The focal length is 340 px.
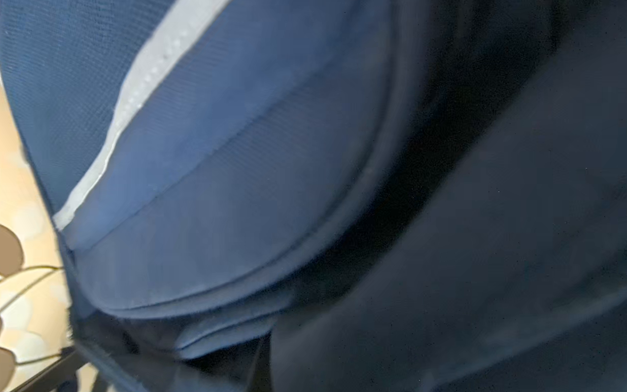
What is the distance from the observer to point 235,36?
5.8cm

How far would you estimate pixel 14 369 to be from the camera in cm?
56.9

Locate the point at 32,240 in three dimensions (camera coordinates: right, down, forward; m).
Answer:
(-0.548, 0.080, 0.624)

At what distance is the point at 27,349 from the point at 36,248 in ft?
0.540

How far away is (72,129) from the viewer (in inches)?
5.07

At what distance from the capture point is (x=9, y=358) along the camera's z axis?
0.568 m

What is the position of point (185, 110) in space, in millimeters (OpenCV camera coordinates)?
(-29, -18, 74)

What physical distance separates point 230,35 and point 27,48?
137mm

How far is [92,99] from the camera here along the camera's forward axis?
0.108m

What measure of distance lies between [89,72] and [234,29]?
0.076 metres

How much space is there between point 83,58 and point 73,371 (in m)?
0.220

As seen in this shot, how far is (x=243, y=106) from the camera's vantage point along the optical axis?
65 mm

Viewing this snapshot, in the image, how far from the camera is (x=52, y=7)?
10.5cm

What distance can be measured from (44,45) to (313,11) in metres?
0.130

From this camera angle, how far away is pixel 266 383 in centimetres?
7.9

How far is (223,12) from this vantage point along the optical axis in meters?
0.057

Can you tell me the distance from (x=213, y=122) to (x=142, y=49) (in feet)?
0.095

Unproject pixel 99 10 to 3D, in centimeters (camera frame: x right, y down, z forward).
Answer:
(-6.1, -4.9, 8.7)
